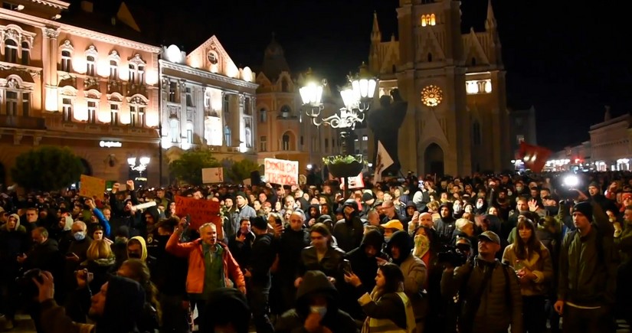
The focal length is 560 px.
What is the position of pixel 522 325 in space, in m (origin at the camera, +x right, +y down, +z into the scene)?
(1.85, 1.43, 5.04)

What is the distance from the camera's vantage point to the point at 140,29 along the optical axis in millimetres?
50812

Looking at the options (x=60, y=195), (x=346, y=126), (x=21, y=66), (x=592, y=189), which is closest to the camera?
(x=592, y=189)

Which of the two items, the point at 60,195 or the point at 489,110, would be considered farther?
the point at 489,110

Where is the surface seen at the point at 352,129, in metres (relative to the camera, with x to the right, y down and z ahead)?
(0.97, -0.97, 14.83)

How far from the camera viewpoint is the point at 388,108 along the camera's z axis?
94.7 feet

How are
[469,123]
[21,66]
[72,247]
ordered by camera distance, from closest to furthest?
[72,247], [21,66], [469,123]

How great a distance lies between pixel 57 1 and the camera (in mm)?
36281

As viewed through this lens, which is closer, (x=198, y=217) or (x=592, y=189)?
(x=198, y=217)

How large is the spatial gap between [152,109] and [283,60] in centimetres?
2395

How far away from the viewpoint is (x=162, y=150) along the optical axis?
150 ft

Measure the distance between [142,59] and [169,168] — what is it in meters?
8.89

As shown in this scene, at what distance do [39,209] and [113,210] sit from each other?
9.62 feet

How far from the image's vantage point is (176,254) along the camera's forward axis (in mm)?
6934

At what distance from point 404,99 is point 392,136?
27.6 m

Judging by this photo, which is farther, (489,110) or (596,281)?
(489,110)

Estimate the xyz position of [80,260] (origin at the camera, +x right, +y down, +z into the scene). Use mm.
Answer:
(-3140, 1254, 7469)

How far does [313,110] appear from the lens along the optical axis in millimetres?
14047

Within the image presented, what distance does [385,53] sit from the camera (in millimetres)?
56031

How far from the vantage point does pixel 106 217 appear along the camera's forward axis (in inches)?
437

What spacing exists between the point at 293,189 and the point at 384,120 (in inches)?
371

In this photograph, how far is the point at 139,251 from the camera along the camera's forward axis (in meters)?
6.52

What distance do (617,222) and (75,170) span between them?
3120 centimetres
